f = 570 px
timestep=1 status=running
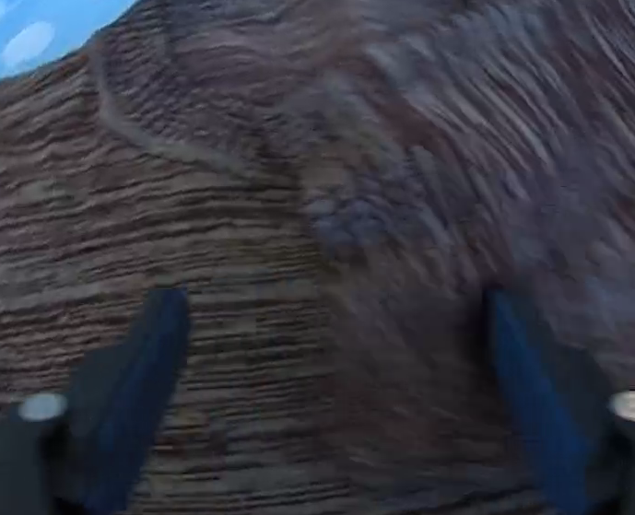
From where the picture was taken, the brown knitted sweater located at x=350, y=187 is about 5.6 inches away.
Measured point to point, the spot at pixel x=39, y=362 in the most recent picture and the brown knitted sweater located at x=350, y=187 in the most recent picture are 3.7 inches apart.
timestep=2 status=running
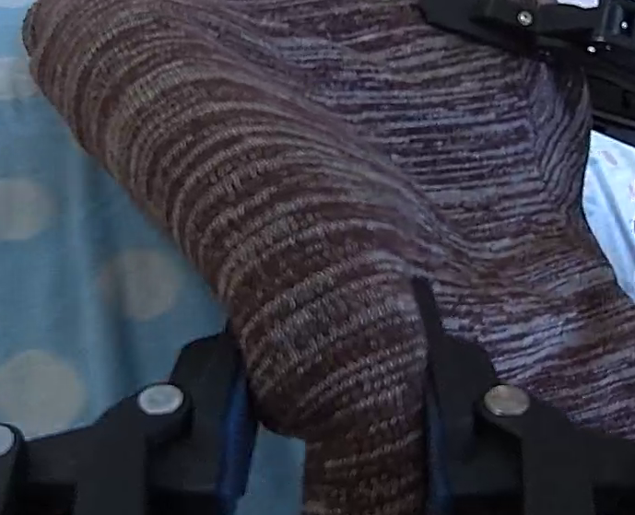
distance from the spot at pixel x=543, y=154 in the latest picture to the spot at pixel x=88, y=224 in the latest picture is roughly 6.7 inches
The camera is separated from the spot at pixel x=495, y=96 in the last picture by 7.4 inches.
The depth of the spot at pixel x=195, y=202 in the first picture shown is 6.1 inches.
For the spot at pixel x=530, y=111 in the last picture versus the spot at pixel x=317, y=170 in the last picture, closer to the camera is the spot at pixel x=317, y=170 in the last picture.
